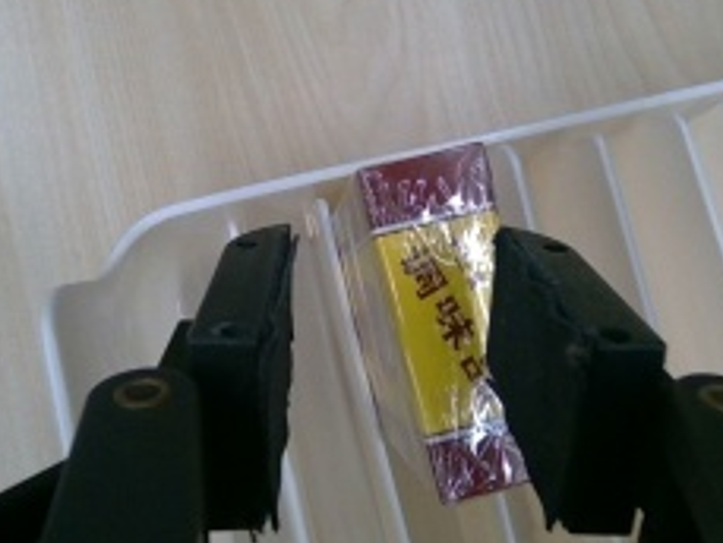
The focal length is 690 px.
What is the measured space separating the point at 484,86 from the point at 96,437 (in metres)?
0.22

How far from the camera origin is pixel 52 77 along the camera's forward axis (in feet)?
0.77

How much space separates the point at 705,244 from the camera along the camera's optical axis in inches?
9.95

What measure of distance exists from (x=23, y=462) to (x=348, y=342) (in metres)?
0.12

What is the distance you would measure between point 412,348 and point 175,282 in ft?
0.50

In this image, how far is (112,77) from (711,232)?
222 millimetres

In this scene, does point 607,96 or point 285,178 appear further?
point 607,96

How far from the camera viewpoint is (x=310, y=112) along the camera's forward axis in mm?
245

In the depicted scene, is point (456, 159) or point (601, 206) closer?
point (456, 159)

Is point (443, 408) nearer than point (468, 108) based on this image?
Yes

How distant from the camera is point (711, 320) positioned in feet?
0.83

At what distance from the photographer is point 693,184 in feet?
0.83

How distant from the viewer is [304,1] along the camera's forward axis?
24.7 cm

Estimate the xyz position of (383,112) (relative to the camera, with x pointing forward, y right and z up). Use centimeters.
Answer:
(24.8, 0.8, 5.8)

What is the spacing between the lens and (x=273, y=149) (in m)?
0.24

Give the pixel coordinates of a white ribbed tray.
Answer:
[178,216]

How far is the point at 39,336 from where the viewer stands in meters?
0.23

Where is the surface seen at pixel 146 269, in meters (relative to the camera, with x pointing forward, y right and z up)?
(0.234, -0.074, 0.001)
